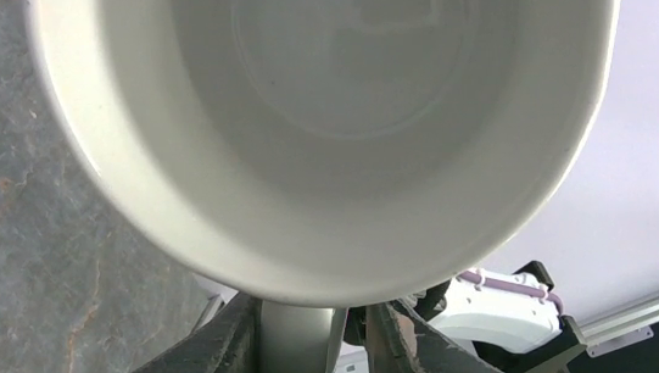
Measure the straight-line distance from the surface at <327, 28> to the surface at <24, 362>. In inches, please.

~16.8 inches.

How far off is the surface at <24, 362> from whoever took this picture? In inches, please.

~16.4 inches.

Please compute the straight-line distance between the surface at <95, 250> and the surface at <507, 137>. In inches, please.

~22.4 inches.

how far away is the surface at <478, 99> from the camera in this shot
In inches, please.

~4.1 inches.

